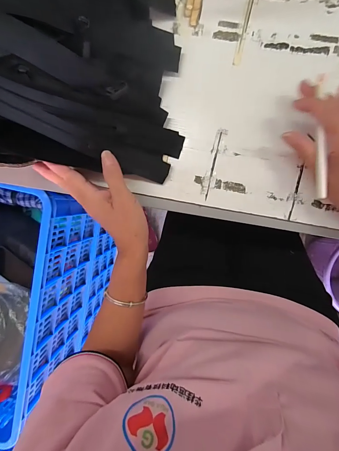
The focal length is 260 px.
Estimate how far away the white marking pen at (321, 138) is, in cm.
28.5
